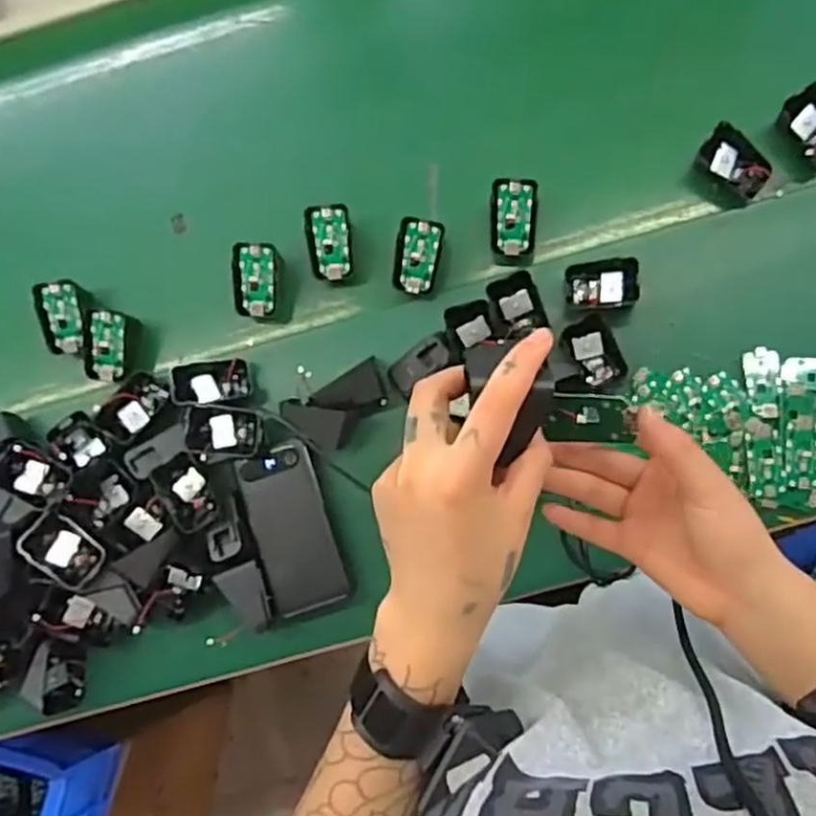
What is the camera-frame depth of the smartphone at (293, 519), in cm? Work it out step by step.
Opposite edges: (268, 453), (316, 611)
Actual size across the line of sight ~ 15.2 cm
Size in pixels = sqrt((316 - 268)**2 + (611 - 453)**2) = 165 px
Focal length ~ 740 px
Distance from the camera = focal length * actual size / size in pixels = 740 * 15.2 / 165 = 68.2 cm
